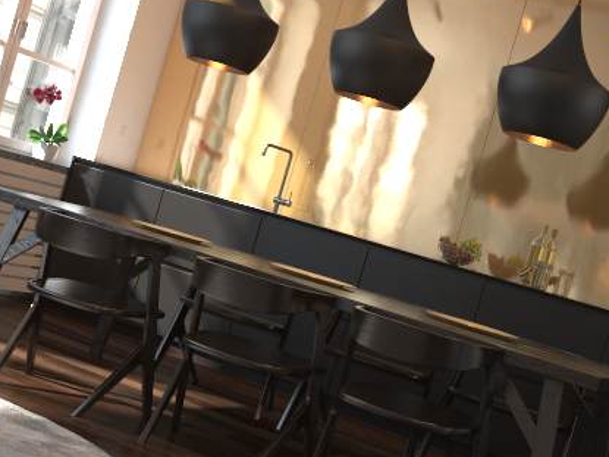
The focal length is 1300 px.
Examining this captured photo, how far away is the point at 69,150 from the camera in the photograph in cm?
770

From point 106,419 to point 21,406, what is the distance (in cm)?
35

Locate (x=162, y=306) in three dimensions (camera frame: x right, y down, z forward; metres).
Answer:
(-0.78, 0.43, 7.08)

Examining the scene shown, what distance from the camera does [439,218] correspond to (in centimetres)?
725

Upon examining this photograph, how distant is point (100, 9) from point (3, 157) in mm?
1323

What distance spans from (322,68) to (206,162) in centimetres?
91

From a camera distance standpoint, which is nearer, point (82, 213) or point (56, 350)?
point (82, 213)

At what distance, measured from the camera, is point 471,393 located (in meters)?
5.39

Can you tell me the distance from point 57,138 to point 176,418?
2955 millimetres

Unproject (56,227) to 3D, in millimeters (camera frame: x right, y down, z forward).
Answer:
(-889, -5, 4606)

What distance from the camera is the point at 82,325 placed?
710cm

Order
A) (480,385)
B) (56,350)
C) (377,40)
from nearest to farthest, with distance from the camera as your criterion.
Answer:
(377,40), (56,350), (480,385)

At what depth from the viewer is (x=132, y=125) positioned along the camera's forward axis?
794 centimetres

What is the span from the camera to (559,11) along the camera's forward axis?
7.12 m

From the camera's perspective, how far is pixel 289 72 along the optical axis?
7714 millimetres

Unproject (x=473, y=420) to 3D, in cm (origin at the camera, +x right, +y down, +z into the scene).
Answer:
(56, 64, 436)

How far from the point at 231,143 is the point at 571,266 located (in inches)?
85.2

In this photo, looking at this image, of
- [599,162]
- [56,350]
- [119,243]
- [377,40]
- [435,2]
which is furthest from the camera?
[435,2]

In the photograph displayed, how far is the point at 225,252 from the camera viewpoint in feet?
17.4

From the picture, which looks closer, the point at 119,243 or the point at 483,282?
the point at 119,243

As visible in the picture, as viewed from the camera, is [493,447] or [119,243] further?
[493,447]

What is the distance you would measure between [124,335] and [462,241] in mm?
1951

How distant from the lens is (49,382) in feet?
16.6
